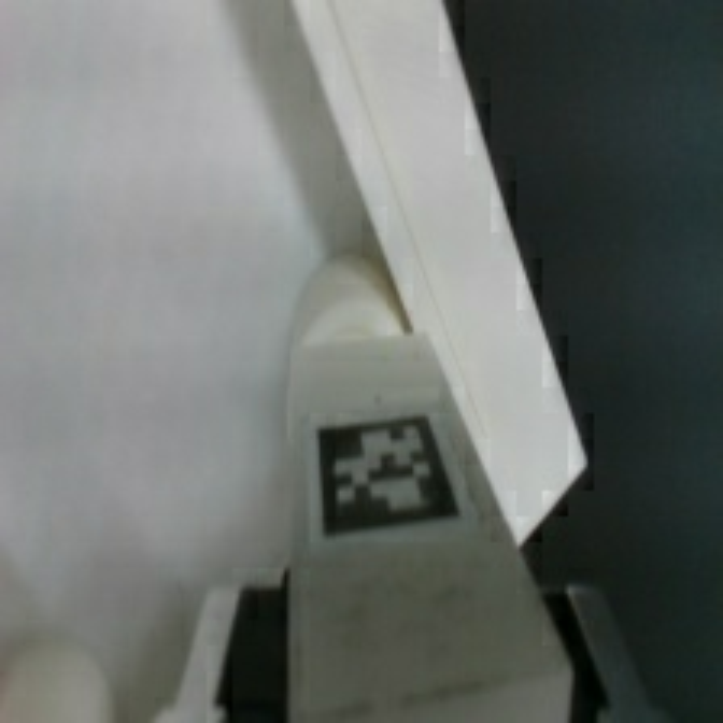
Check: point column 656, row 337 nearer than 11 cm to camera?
No.
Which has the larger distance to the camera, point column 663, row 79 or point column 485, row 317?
Point column 663, row 79 sits farther back.
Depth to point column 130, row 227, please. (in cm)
Roughly 14.0 cm from the viewpoint.
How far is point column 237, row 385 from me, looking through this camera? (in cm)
15.1 cm, roughly.
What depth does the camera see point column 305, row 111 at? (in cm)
It's roughly 13.8 cm from the lens.
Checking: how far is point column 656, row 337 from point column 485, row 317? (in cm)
Somewhere around 7.3 cm.
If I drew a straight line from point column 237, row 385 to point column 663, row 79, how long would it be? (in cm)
Roughly 13.5 cm.
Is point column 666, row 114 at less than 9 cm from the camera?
No.
